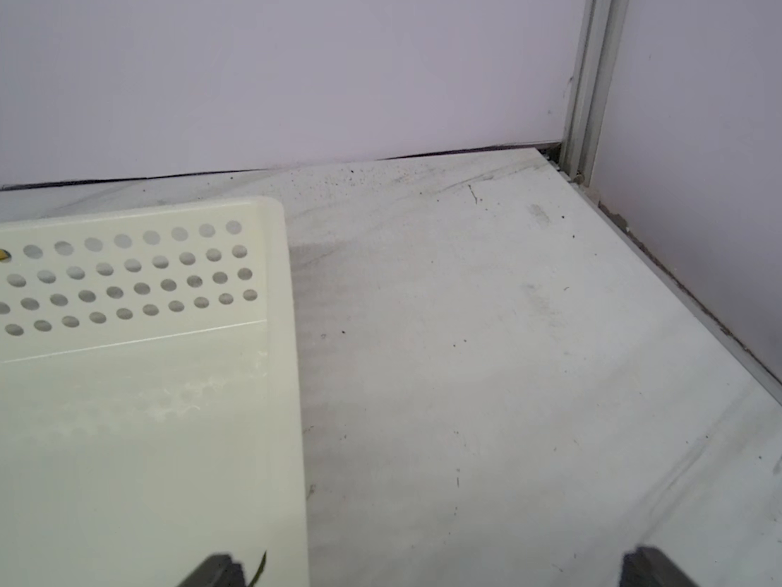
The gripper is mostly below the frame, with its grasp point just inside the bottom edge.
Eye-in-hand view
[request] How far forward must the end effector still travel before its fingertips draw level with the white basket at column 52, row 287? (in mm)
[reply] It's 182 mm.
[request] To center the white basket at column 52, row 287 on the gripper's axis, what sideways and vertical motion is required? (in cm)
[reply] You'd move 21.7 cm left and 2.5 cm down.
